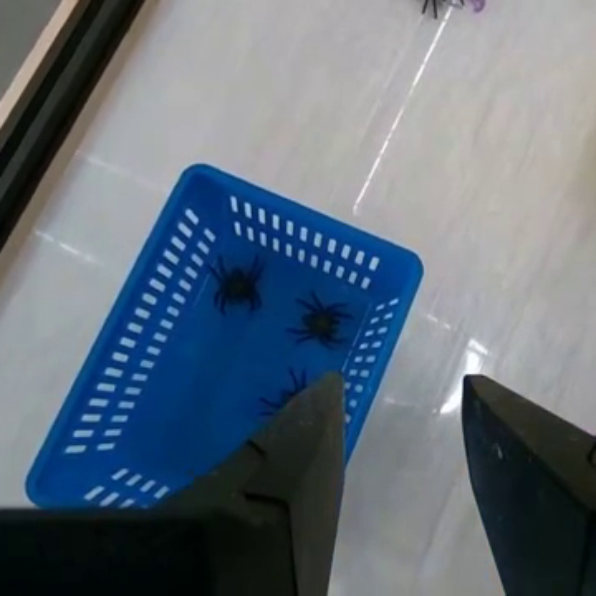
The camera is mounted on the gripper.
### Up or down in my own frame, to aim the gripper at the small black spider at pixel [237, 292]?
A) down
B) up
A)

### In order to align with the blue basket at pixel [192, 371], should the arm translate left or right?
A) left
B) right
A)

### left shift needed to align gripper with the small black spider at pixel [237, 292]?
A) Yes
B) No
A)

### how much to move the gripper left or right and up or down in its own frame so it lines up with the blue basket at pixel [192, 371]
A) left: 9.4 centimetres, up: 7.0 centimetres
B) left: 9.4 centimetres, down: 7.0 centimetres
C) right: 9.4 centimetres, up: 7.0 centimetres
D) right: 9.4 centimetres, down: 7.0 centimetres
B)

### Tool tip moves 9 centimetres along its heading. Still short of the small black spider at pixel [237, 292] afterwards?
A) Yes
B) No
A)

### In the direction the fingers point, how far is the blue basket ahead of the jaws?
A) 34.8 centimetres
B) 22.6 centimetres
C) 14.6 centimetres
C)

